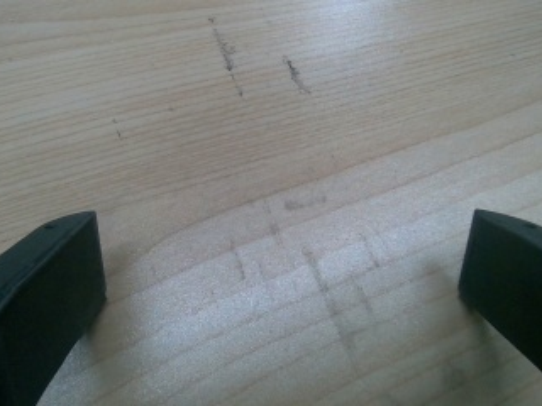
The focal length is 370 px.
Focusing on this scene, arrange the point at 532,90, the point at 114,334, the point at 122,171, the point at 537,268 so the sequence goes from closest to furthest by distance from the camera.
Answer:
1. the point at 537,268
2. the point at 114,334
3. the point at 122,171
4. the point at 532,90

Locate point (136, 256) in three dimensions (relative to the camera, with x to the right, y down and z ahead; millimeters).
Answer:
(-37, 15, 99)

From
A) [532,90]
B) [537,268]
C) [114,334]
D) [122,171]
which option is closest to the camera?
[537,268]

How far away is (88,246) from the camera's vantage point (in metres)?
0.076

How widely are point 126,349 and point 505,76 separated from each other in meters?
0.152

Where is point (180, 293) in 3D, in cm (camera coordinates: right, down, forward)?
(-2.4, 2.4, 9.5)

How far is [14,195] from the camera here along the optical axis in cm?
10.5

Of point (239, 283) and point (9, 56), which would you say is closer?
point (239, 283)

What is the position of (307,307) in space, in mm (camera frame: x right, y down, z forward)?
(9, 27, 96)

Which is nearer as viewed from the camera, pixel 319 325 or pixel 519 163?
pixel 319 325

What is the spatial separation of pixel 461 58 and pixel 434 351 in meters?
0.105

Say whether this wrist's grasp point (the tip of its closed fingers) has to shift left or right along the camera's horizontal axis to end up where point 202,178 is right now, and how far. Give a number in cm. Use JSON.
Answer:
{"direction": "left", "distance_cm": 2.2}

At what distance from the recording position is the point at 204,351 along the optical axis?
0.090 meters

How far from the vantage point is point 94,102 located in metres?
0.121

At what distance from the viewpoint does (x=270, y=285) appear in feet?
0.322

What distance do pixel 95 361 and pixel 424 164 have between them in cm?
10.8

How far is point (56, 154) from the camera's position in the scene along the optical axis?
0.366ft

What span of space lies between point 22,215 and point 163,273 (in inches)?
1.83

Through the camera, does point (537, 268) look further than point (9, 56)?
No

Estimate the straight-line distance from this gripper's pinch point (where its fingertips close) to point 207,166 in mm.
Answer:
28

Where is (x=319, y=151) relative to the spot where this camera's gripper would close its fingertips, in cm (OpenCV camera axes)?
(1.4, -2.4, 0.4)

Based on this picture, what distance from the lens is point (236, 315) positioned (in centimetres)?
9.4

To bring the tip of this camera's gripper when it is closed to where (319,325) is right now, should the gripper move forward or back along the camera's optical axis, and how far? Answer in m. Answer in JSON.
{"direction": "back", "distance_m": 0.020}

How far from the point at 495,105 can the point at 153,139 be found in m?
0.116

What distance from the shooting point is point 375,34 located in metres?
0.142

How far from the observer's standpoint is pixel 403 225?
108 millimetres
